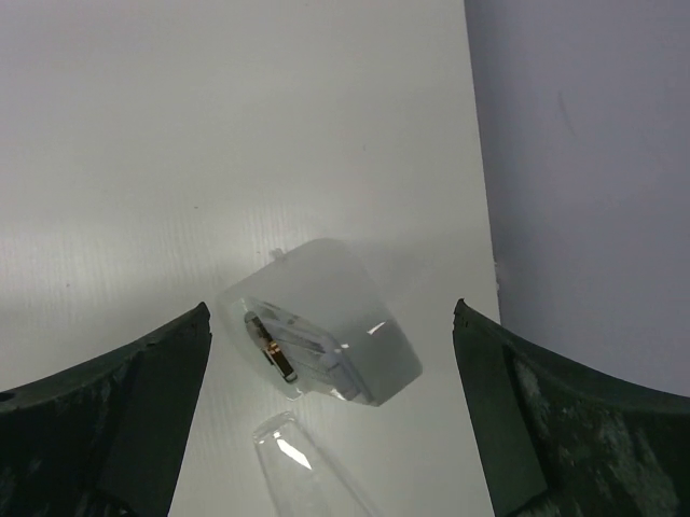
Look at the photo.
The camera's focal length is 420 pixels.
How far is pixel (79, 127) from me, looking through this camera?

It's roughly 31.4 cm from the lens.

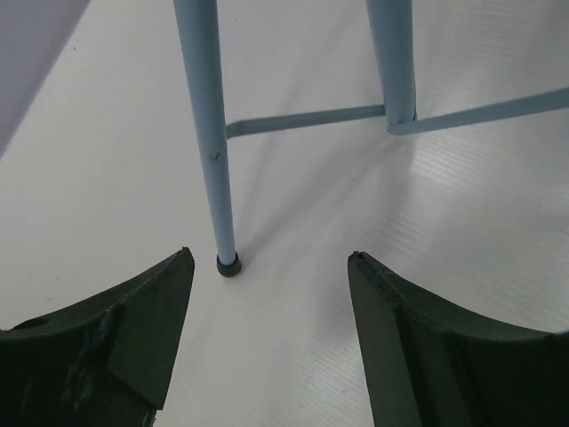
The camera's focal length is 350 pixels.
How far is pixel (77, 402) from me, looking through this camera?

It's roughly 6.8 cm from the lens.

